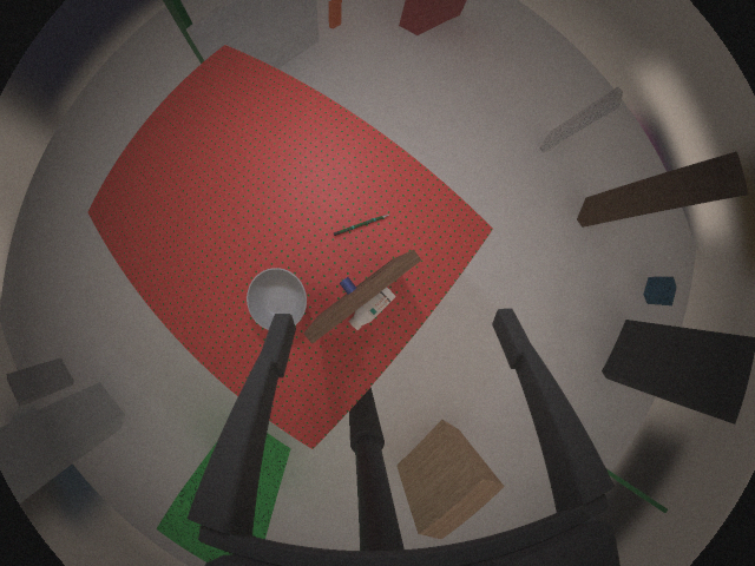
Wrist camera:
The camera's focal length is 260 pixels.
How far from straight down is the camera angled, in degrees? 7
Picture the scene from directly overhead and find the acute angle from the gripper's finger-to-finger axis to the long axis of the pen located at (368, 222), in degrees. 20
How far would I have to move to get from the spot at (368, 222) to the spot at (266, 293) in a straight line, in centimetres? 29.1
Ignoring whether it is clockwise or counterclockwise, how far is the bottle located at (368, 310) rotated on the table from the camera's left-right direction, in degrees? 45
